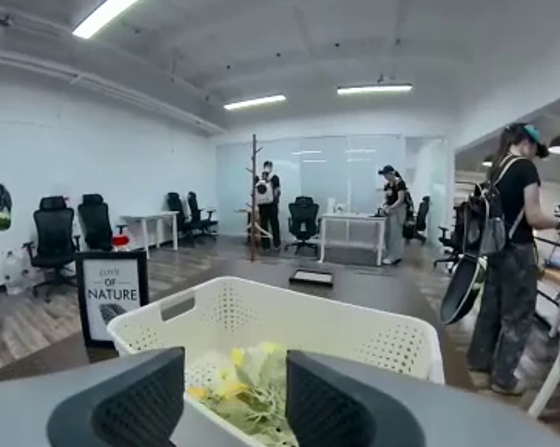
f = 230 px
(1) i need the depth for the spot at pixel [102, 111]
Answer in m.
Solution: The camera is 3.05 meters from the spot at pixel [102, 111].
(2) Judge whether the spot at pixel [53, 97] lies more than 0.99 meters away from the camera. Reply YES or NO.
Solution: YES
(3) Please tell me the depth of the spot at pixel [192, 124] as seen from the camera. Answer in m.
Solution: Maybe 5.19 meters.
(4) Tell me the distance between the camera and the spot at pixel [168, 100]. Answer in m.
Solution: Looks like 4.04 meters.
(5) For this image, is the spot at pixel [318, 304] less than 0.2 meters away from the camera? Reply YES or NO.
Solution: NO
(6) Order the spot at pixel [213, 119] and the spot at pixel [50, 346] by distance to the camera: which is closest?
Solution: Looks like the spot at pixel [50, 346].
(7) Measure the spot at pixel [50, 346] to the spot at pixel [213, 119], straight line. Answer in m.
Solution: It comes to 5.96 meters.
